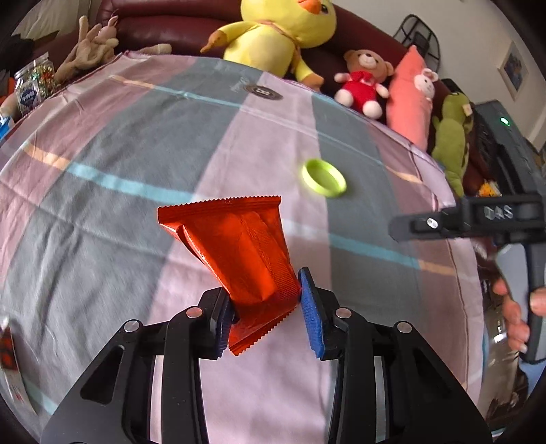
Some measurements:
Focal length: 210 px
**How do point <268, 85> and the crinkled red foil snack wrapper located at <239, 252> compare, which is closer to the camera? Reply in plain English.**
That would be the crinkled red foil snack wrapper located at <239, 252>.

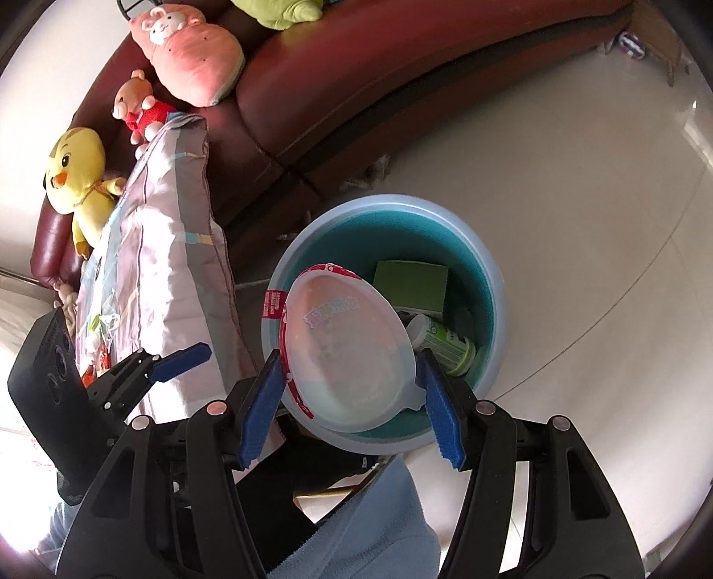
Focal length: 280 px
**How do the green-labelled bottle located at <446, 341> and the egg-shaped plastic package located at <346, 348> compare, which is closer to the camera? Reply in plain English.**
That would be the egg-shaped plastic package.

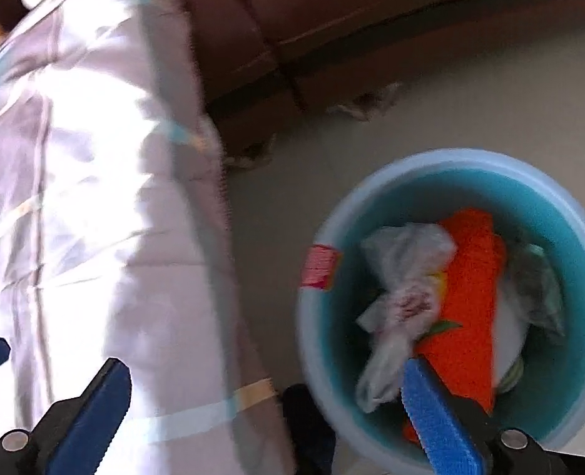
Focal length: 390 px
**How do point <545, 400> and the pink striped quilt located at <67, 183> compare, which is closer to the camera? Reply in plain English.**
That would be point <545, 400>.

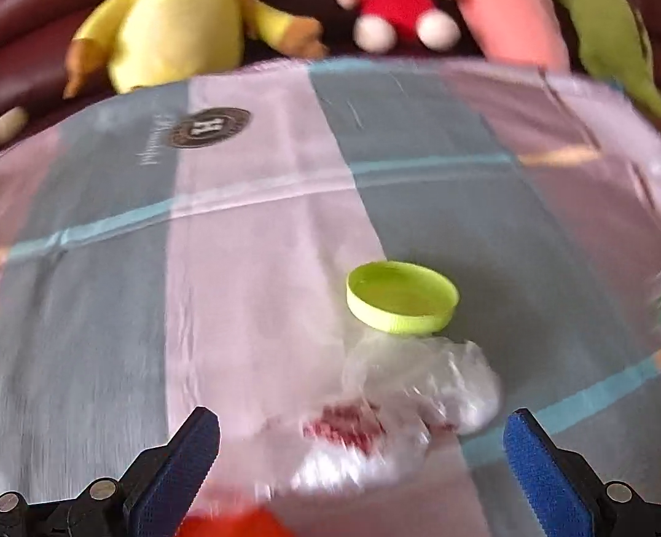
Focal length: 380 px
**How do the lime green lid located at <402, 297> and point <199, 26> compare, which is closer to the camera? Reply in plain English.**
That would be the lime green lid located at <402, 297>.

